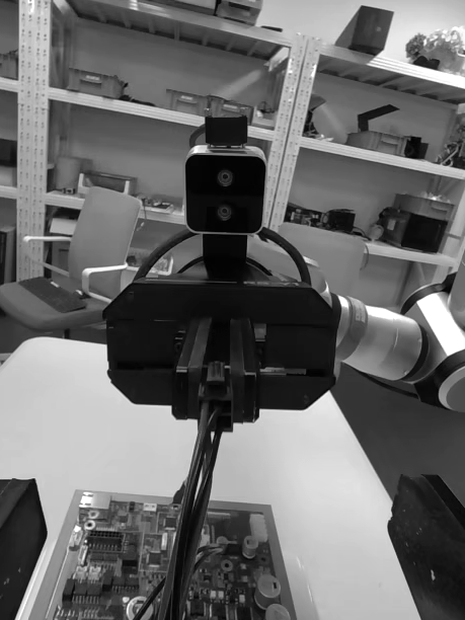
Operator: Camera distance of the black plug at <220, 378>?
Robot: Roughly 0.14m.
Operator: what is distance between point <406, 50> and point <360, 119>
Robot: Roughly 0.49m.
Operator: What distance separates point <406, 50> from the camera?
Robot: Roughly 2.60m.
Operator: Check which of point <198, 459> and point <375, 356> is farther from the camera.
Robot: Point <375, 356>.
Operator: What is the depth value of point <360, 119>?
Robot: Roughly 2.75m.
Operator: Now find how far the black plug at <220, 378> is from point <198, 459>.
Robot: Roughly 0.03m.
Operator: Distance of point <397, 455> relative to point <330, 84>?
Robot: Roughly 2.42m.
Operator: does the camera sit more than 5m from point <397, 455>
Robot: No.
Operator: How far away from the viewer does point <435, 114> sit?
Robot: Roughly 2.86m.
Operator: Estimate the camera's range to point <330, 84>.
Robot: Roughly 2.75m.
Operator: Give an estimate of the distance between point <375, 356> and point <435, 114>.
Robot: Roughly 3.15m.
